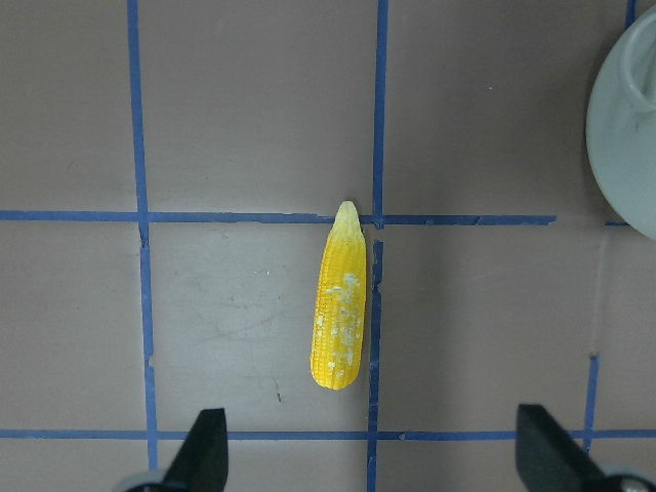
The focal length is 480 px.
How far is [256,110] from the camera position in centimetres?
46.7

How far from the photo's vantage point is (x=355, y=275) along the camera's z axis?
449mm

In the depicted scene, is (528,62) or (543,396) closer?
(528,62)

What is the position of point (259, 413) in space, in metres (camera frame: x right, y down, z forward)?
(-0.077, 0.180, 0.516)

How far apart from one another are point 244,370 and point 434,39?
388mm

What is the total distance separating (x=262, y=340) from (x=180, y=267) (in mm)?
115

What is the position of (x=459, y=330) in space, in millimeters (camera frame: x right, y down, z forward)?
(137, 88, 507)

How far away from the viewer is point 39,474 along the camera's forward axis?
52.1 centimetres

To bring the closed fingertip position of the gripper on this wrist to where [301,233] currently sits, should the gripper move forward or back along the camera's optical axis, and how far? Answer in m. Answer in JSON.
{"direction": "forward", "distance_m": 0.327}

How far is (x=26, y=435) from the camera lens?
0.513 m

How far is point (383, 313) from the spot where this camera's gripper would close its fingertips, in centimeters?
34.5

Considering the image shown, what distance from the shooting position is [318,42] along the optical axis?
45.9cm

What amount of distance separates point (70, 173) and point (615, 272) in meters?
0.569

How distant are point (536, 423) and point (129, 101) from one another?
459mm

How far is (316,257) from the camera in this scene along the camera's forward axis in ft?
1.614

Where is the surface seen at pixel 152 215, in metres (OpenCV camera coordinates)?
(-0.180, -0.033, 0.481)

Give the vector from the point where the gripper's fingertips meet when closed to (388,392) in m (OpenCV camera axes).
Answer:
(0.051, 0.099, 0.355)

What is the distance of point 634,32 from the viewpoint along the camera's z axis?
13.77 inches

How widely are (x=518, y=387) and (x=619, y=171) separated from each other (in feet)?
0.809

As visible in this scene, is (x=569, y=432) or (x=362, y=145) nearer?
(x=362, y=145)

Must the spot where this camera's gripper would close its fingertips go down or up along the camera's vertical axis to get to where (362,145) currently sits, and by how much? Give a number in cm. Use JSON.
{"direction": "up", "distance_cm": 16.0}

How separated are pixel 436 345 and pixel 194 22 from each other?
1.333ft

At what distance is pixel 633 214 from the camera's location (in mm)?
435

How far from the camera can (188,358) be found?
505 millimetres

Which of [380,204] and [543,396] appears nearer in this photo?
[380,204]
